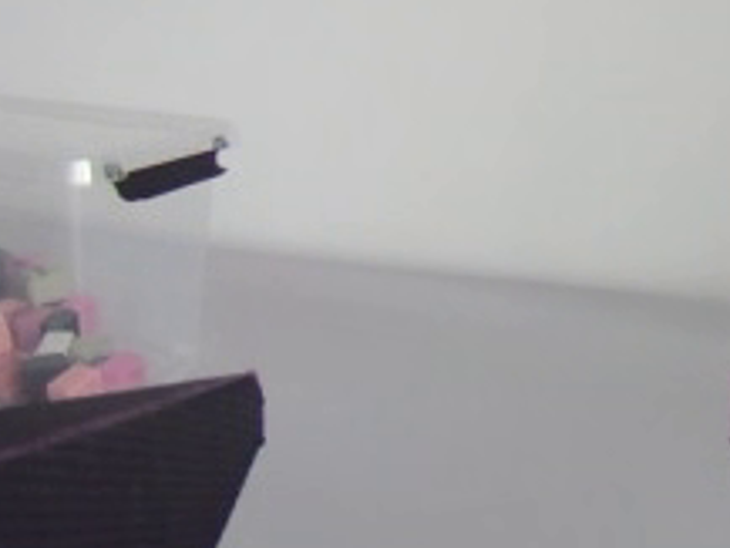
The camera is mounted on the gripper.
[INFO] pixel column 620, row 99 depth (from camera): 733 mm.
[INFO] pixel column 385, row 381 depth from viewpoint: 560 mm.
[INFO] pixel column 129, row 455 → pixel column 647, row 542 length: 373 mm.
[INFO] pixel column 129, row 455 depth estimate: 74 mm.
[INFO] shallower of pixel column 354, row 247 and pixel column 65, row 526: Pixel column 65, row 526.
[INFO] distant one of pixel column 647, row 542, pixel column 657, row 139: Pixel column 657, row 139.
